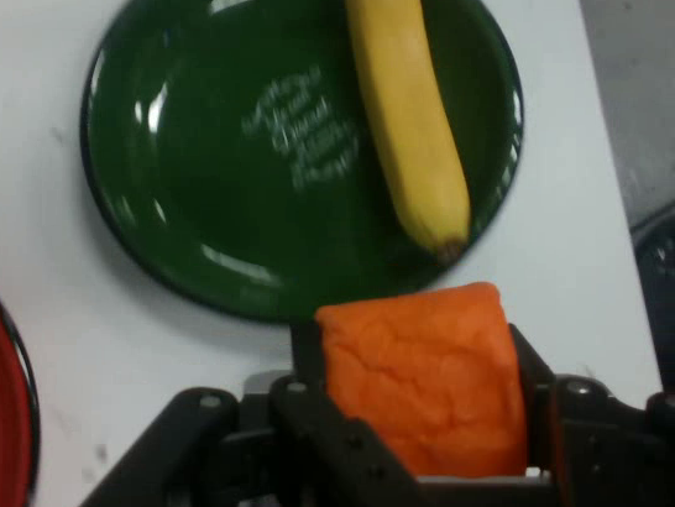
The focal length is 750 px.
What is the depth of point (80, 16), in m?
0.43
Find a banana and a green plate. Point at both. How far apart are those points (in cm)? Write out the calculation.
Banana: pixel (412, 136), depth ≈ 35.9 cm
Green plate: pixel (231, 163), depth ≈ 39.8 cm
Offset across the image ≈ 9.0 cm
Depth offset = 39.8 − 35.9 = 3.9 cm
Distance = √(offset across the image² + depth offset²) = √(9.0² + 3.9²) = 9.8 cm
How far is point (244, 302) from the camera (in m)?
0.36
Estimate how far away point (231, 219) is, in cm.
39.0
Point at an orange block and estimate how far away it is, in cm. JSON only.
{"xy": [434, 423], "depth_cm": 14.7}
